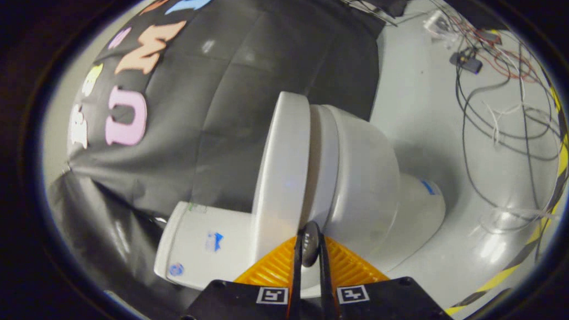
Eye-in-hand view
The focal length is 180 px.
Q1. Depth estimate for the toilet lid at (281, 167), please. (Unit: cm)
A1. 15

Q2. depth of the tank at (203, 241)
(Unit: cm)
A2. 42

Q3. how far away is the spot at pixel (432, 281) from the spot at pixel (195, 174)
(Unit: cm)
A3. 94

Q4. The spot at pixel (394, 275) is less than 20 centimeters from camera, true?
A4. nope

